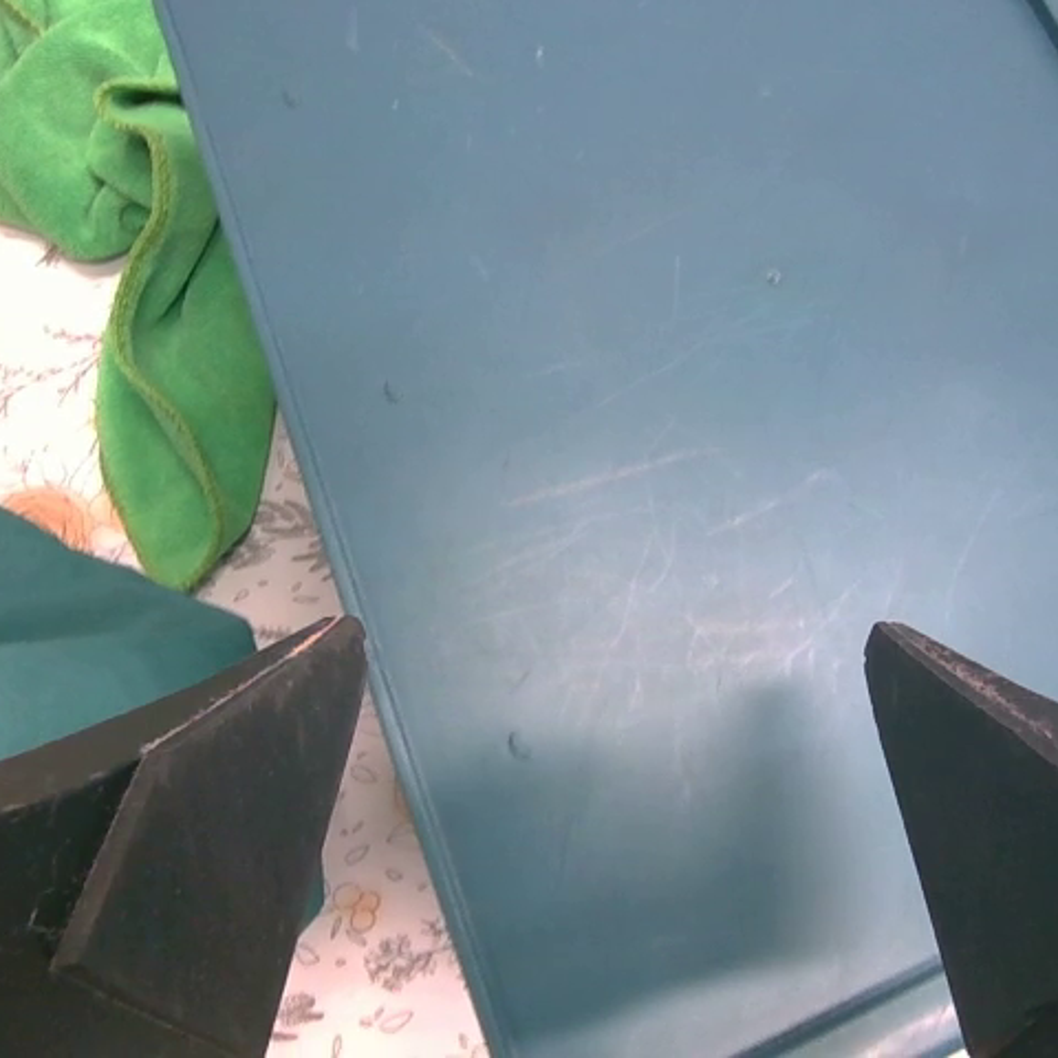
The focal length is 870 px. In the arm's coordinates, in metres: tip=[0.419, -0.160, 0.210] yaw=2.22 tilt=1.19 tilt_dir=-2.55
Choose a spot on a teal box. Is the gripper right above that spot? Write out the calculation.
Teal box: at (706, 441)
Going straight down, the gripper lands at: (597, 666)
Error right in the picture: about 0.023 m
Error up in the picture: about 0.050 m
Picture right, in the arm's axes = (cos(yaw), sin(yaw)) = (cos(2.22), sin(2.22)) = (-0.605, 0.797)
Picture up, in the arm's axes = (-sin(yaw), cos(yaw)) = (-0.797, -0.605)
Move = error right * picture right + error up * picture up = 0.023 * (-0.605, 0.797) + 0.050 * (-0.797, -0.605) = (-0.054, -0.012) m
New position = tip + move = (0.419, -0.160) + (-0.054, -0.012) = (0.365, -0.172) m
Distance to move = sqrt((-0.054)^2 + (-0.012)^2) = 0.055 m
Lined up (within 0.02 m)? 0.055 >= 0.02, so no
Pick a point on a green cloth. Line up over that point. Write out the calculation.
Green cloth: at (144, 331)
Going straight down, the gripper lands at: (597, 666)
Error right in the picture: about -0.160 m
Error up in the picture: about 0.144 m
Picture right, in the arm's axes = (cos(yaw), sin(yaw)) = (cos(2.22), sin(2.22)) = (-0.605, 0.797)
Picture up, in the arm's axes = (-sin(yaw), cos(yaw)) = (-0.797, -0.605)
Move = error right * picture right + error up * picture up = -0.160 * (-0.605, 0.797) + 0.144 * (-0.797, -0.605) = (-0.018, -0.215) m
New position = tip + move = (0.419, -0.160) + (-0.018, -0.215) = (0.401, -0.375) m
Distance to move = sqrt((-0.018)^2 + (-0.215)^2) = 0.216 m
Lined up before moving (within 0.02 m)? 0.216 >= 0.02, so no
